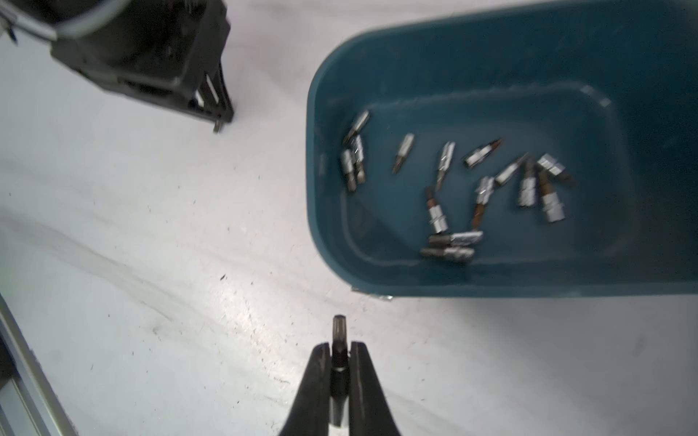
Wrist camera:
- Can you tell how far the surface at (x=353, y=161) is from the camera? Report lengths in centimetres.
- 21.2 centimetres
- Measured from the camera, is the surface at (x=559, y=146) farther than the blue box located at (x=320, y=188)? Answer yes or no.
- yes
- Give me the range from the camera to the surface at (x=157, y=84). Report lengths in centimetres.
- 14.7 centimetres
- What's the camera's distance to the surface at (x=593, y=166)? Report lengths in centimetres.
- 18.5 centimetres
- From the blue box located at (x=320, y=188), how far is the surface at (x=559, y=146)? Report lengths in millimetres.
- 191 millimetres
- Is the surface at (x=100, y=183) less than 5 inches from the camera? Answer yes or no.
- no
